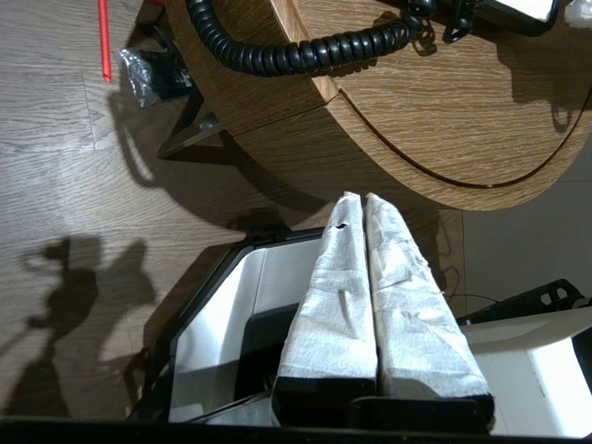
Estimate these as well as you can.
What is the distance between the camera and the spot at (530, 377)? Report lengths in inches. 10.1 in
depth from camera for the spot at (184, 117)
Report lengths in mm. 773 mm
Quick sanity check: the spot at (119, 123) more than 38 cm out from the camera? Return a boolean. true
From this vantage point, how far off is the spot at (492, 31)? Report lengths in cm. 29.4 cm
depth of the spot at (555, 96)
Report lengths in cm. 34.1 cm
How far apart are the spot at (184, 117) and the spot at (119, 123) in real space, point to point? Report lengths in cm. 11.3 cm
